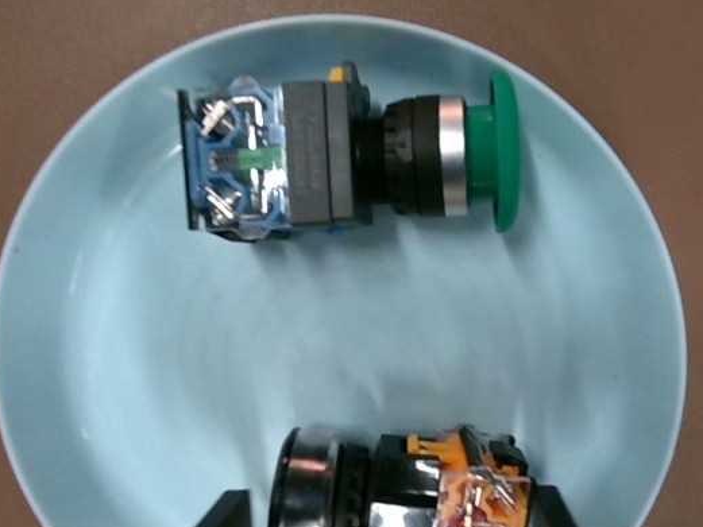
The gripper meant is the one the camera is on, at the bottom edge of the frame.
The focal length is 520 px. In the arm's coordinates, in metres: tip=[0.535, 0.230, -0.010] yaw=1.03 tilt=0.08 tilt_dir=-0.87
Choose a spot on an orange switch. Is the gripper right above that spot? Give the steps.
Orange switch: pixel (402, 508)
Going straight down, the gripper lands at: (393, 502)
Error right in the picture ≈ 0.005 m
Error up in the picture ≈ 0.015 m
Picture right, in the arm's axes = (cos(yaw), sin(yaw)) = (cos(1.03), sin(1.03)) = (0.515, 0.857)
Picture up, in the arm's axes = (-sin(yaw), cos(yaw)) = (-0.857, 0.515)
Move = error right × picture right + error up × picture up = 0.005 × (0.515, 0.857) + 0.015 × (-0.857, 0.515) = (-0.010, 0.012) m
Goal = tip + move = (0.535, 0.230) + (-0.010, 0.012) = (0.525, 0.242) m
Length of the move = √((-0.010)² + 0.012²) = 0.016 m
Lined up (within 0.02 m)? 0.016 < 0.02, so yes
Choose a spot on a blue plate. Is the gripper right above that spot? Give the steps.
Blue plate: pixel (70, 421)
Going straight down, the gripper lands at: (393, 502)
Error right in the picture ≈ -0.094 m
Error up in the picture ≈ 0.031 m
Picture right, in the arm's axes = (cos(yaw), sin(yaw)) = (cos(1.03), sin(1.03)) = (0.515, 0.857)
Picture up, in the arm's axes = (-sin(yaw), cos(yaw)) = (-0.857, 0.515)
Move = error right × picture right + error up × picture up = -0.094 × (0.515, 0.857) + 0.031 × (-0.857, 0.515) = (-0.075, -0.065) m
Goal = tip + move = (0.535, 0.230) + (-0.075, -0.065) = (0.460, 0.165) m
Length of the move = √((-0.075)² + (-0.065)²) = 0.099 m
Lined up (within 0.02 m)? 0.099 ≥ 0.02, so no
